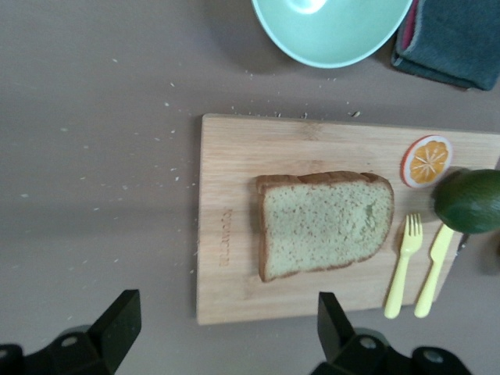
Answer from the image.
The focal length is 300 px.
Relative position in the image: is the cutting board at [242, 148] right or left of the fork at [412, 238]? Left.
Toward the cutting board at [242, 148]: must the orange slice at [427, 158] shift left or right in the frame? Left.
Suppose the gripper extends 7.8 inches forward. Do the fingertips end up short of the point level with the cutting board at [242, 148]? No.
